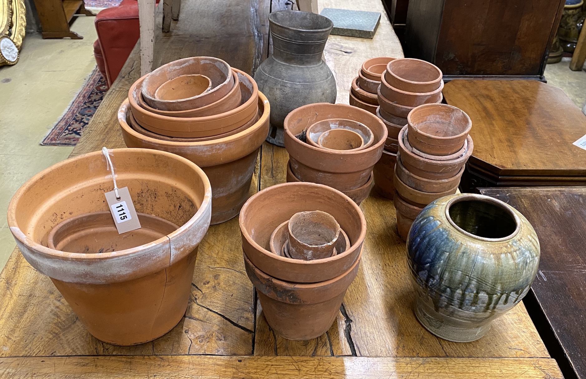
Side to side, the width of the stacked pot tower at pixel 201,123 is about 283 millimetres.
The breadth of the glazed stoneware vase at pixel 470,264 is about 208 millimetres.
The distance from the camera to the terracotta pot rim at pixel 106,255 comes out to 849 millimetres.
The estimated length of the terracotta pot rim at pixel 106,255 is 301 millimetres.
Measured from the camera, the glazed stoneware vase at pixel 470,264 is 931 millimetres away.
